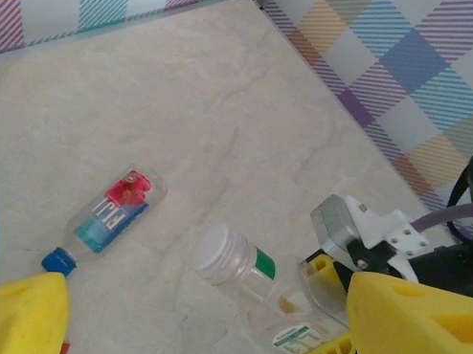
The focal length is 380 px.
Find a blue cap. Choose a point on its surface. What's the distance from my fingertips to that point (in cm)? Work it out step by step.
Where the fingertips would meet: at (208, 292), depth ≈ 9.3 cm
Blue cap: at (58, 261), depth ≈ 39.2 cm
Forward = object depth − fingertip depth = 39.2 − 9.3 = 29.9 cm
Right of the fingertips ≈ -15.4 cm
Down from the fingertips ≈ 8.1 cm
Distance = √(forward² + right² + down²) = √(29.9² + (-15.4)² + 8.1²) = 34.6 cm
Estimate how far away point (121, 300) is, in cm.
43.4
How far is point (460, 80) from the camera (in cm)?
62.4
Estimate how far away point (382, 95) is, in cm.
73.6
